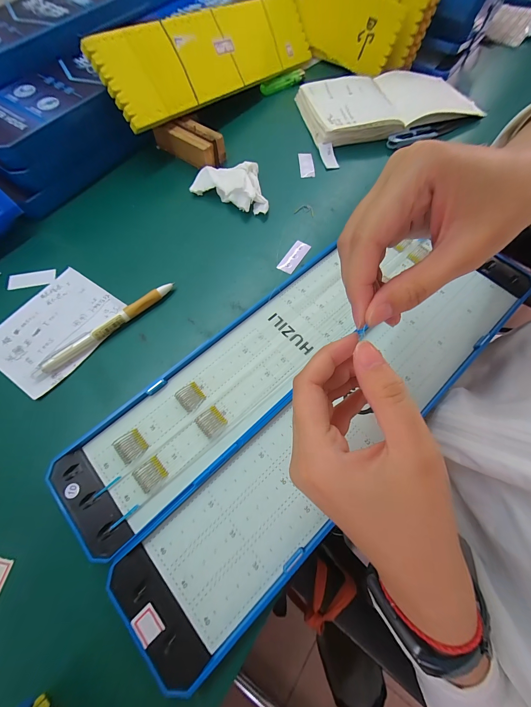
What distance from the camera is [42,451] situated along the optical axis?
0.723 feet

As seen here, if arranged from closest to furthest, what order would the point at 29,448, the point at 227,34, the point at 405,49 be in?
1. the point at 29,448
2. the point at 227,34
3. the point at 405,49

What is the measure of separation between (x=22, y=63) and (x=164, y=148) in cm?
15.6

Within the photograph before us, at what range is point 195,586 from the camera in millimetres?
182

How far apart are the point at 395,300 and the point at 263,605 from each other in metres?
0.205

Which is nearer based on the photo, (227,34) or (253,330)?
(253,330)

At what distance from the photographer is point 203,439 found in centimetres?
22.0

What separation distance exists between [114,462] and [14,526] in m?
0.081

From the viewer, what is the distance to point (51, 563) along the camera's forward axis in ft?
0.628

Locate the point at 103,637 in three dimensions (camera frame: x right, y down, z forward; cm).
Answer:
(-10.8, 19.0, 18.0)

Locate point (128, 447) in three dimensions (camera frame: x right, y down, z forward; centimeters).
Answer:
(-11.1, 7.6, 21.8)

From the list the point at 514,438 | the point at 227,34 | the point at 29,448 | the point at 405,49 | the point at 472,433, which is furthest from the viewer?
the point at 405,49

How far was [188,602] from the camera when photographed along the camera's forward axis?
179 mm

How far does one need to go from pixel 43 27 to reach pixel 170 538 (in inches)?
21.64

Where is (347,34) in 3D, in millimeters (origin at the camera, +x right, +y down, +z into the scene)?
(134, -522, 440)

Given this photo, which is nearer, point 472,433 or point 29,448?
point 472,433

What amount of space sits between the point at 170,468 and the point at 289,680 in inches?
37.32

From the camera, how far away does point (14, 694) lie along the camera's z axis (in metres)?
0.167

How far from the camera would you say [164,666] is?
0.163 metres

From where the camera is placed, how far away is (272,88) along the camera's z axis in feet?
1.383

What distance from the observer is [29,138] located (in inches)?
10.64

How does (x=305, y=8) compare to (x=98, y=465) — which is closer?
(x=98, y=465)

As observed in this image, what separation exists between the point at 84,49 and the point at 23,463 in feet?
1.348
